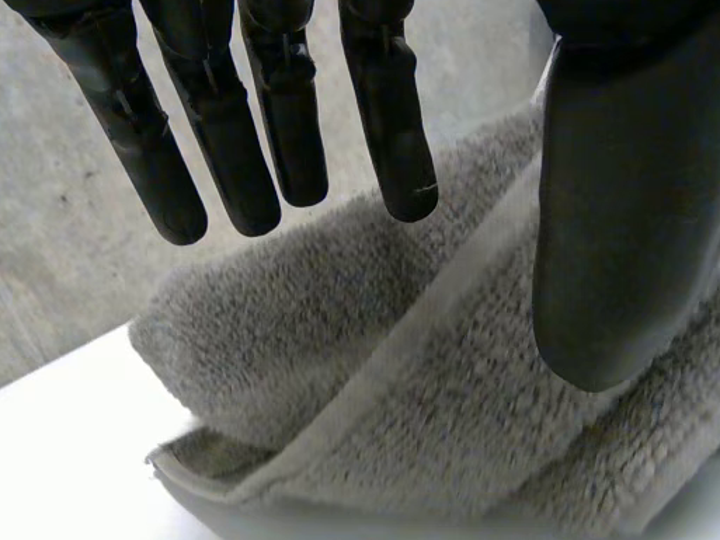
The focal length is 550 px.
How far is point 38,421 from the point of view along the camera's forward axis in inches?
17.89

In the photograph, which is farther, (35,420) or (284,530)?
(35,420)

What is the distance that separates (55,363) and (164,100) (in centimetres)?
33.3

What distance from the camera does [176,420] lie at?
1.329ft

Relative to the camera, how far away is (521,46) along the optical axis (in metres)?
1.182

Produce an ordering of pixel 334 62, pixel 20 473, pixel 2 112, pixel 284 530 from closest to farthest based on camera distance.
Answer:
pixel 284 530
pixel 20 473
pixel 2 112
pixel 334 62

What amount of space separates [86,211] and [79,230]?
0.077 ft

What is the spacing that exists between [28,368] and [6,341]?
35 millimetres

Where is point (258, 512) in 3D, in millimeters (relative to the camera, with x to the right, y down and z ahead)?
(-55, 132, 293)

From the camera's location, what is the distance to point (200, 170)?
706 millimetres

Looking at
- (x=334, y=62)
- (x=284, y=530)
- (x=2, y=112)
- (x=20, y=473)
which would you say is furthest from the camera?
(x=334, y=62)

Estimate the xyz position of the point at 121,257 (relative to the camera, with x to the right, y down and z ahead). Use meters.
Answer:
(-0.276, -0.014, 0.643)

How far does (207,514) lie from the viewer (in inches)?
11.78

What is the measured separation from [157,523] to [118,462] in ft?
0.277

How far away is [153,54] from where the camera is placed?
67.5 centimetres

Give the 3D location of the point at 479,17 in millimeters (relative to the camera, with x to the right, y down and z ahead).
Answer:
(231, -489, 1079)

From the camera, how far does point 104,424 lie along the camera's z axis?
0.418 metres

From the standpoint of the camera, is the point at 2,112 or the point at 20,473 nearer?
the point at 20,473

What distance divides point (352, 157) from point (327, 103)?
3.56 inches

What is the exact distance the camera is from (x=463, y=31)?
1.057 meters

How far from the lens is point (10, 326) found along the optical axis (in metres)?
0.567

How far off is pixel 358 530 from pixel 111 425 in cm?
23.8
